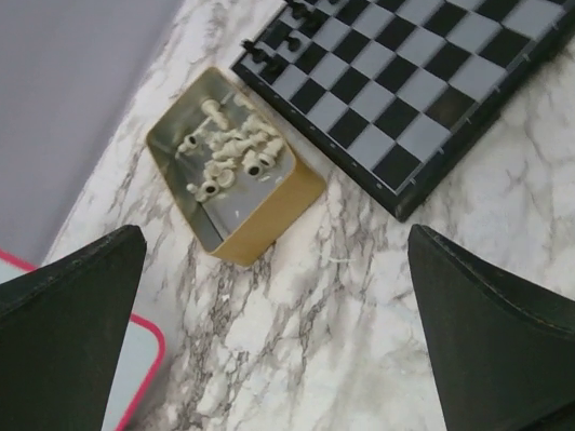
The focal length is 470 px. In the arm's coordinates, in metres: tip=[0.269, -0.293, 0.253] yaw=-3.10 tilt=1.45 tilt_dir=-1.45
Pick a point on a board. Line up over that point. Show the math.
Board: pixel (389, 69)
Going straight down, the gripper lands at: (453, 356)
Gap right in the image ~ -0.005 m
Gap up in the image ~ 0.237 m
Image right, in the arm's axes = (cos(yaw), sin(yaw)) = (cos(-3.10), sin(-3.10)) = (-0.999, -0.042)
Image up, in the arm's axes = (-sin(yaw), cos(yaw)) = (0.042, -0.999)
Move = gap right * image right + gap up * image up = -0.005 * (-0.999, -0.042) + 0.237 * (0.042, -0.999) = (0.015, -0.237) m
New position = tip + move = (0.269, -0.293) + (0.015, -0.237) = (0.284, -0.530) m
Distance to move = sqrt(0.015**2 + (-0.237)**2) = 0.237 m
Already lined up (within 0.02 m)? 0.237 >= 0.02, so no
